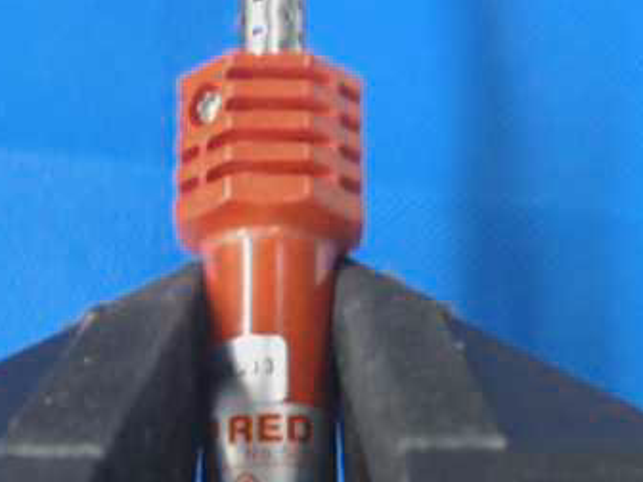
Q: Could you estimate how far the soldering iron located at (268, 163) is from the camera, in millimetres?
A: 147 millimetres
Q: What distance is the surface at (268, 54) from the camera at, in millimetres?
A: 152 millimetres
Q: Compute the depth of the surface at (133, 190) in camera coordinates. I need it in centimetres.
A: 21.5 centimetres
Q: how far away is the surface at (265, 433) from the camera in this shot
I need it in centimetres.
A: 14.4 centimetres
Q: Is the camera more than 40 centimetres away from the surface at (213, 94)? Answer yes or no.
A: no
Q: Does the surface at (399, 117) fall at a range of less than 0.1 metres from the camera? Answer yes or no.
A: no
